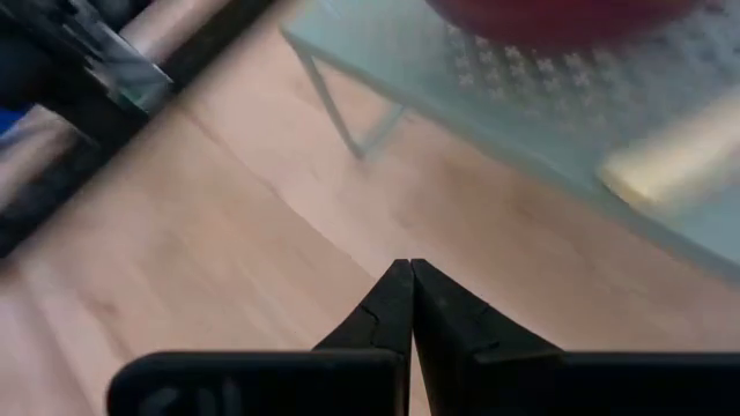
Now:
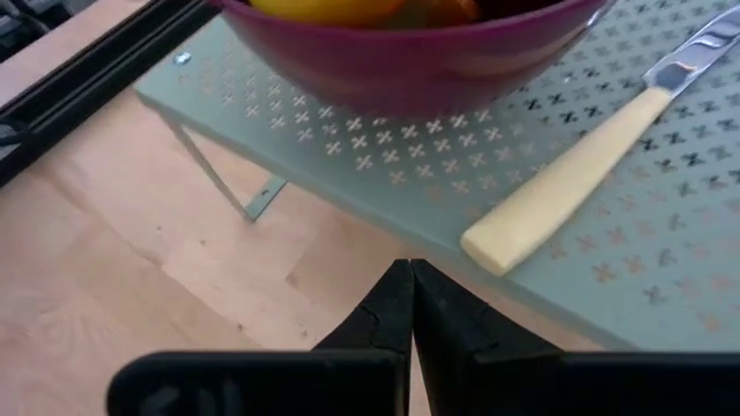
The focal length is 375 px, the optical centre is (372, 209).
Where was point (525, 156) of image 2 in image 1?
[679, 91]
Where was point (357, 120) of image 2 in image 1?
[489, 53]
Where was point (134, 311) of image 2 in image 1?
[260, 231]
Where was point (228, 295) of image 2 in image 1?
[338, 224]
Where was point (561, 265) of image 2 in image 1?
[710, 205]
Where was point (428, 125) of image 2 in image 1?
[565, 58]
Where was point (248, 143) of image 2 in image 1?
[381, 76]
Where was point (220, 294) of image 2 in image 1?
[331, 222]
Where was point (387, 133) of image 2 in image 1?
[521, 66]
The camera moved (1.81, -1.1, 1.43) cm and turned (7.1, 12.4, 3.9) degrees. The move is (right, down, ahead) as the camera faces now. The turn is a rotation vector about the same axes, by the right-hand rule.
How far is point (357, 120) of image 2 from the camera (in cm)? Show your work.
Match in image 1: (489, 53)
Lens distortion: small
Corrected for the turn = (489, 53) rotated by (-7.1, -12.4, -3.9) degrees = (393, 106)
Shift in x = 393 - 357 = 36 px
Pixels from centre = 393 - 372 = 21 px
Depth = (focal length * move right - pixels from centre * move ahead) / shift = (375 * 1.81 - 21 * 1.43) / 36 = (678.75 - 30.03) / 36 = 648.72 / 36 = 18.0 cm
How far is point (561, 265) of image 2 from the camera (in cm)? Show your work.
Match in image 1: (710, 205)
Lens distortion: small
Corrected for the turn = (710, 205) rotated by (-7.1, -12.4, -3.9) degrees = (587, 232)
Shift in y = 232 - 265 = -33 px
Pixels from centre = 232 - 209 = 23 px
Depth = (focal length * move down - pixels from centre * move ahead) / shift = (375 * (-1.1) - 23 * 1.43) / (-33) = (-412.5 - 32.89) / (-33) = -445.39 / (-33) = 13.5 cm
